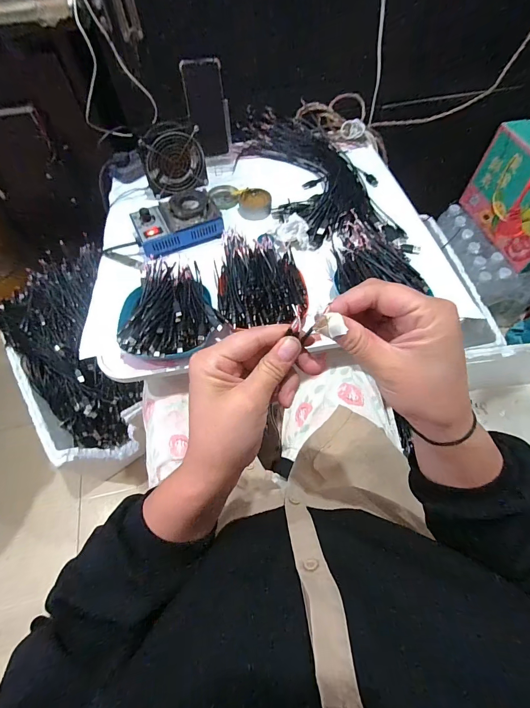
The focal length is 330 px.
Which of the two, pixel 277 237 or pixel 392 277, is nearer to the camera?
pixel 392 277

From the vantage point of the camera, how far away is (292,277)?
0.528 meters

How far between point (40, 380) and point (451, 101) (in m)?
1.198

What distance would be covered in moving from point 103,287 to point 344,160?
56.6 cm

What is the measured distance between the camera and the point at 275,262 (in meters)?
0.532

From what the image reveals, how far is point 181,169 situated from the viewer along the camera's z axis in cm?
66.6

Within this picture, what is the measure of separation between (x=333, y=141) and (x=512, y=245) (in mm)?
582

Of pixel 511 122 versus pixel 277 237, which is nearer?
pixel 277 237

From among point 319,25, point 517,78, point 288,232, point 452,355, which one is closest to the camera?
point 452,355

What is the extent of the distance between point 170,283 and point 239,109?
0.507 meters

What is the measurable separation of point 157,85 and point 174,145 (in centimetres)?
15.3

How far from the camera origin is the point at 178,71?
2.146 ft

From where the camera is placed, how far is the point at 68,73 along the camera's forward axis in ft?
2.082

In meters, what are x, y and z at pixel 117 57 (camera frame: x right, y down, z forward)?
(-0.276, -0.553, 0.623)

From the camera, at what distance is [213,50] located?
0.660m

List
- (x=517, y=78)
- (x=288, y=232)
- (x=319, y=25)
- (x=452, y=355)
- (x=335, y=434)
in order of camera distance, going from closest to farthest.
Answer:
(x=452, y=355) → (x=335, y=434) → (x=288, y=232) → (x=319, y=25) → (x=517, y=78)

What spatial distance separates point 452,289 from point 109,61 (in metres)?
0.752

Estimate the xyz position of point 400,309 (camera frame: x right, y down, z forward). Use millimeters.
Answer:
(89, -29, 219)

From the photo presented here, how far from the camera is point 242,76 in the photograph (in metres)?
0.710

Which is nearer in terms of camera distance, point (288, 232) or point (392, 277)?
point (392, 277)

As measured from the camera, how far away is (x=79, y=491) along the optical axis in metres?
0.892

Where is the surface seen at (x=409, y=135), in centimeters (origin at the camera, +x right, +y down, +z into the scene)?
(44.5, -67.1, 102.8)

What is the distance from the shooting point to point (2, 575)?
0.812 meters
